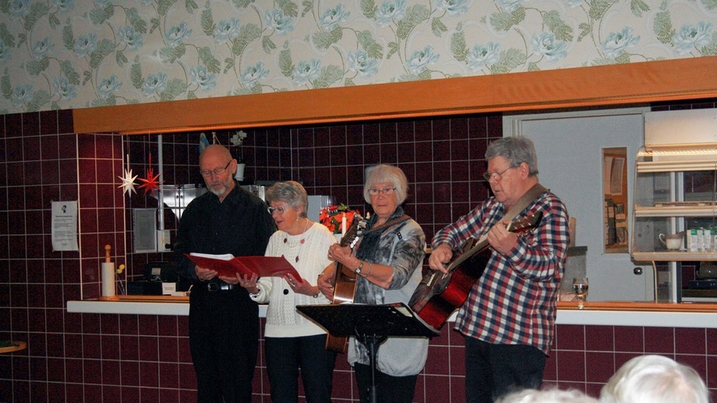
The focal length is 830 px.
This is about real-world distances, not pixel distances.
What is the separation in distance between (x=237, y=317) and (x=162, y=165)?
94.2 inches

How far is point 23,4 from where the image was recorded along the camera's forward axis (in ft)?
18.0

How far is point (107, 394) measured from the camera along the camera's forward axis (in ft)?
17.3

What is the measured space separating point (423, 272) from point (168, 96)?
3.10 metres

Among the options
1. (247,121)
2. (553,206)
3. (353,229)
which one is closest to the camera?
(553,206)

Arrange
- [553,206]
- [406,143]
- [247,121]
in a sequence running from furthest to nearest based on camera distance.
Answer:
[406,143], [247,121], [553,206]

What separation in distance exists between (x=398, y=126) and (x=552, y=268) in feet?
14.7

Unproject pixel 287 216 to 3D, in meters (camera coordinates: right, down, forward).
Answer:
(-0.34, 0.07, 3.96)

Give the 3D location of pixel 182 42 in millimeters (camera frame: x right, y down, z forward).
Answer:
(-1059, -955, 5008)

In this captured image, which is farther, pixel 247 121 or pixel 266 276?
pixel 247 121

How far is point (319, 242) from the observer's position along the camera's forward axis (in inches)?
156

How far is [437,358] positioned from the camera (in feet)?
14.4

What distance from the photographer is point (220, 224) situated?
4410 millimetres

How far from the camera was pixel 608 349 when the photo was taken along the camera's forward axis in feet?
13.3

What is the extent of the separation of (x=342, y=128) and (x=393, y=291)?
13.8ft

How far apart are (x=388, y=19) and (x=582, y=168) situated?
8.79 ft

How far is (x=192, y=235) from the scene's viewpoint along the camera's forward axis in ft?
14.8

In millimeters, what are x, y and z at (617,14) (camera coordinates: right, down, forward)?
(1229, -890, 3955)

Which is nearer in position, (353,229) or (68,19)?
(353,229)

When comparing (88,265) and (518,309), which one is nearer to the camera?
(518,309)

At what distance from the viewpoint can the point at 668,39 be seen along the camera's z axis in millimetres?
3863

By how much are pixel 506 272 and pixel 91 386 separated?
3.27 meters

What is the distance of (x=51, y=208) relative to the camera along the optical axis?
5.38 meters
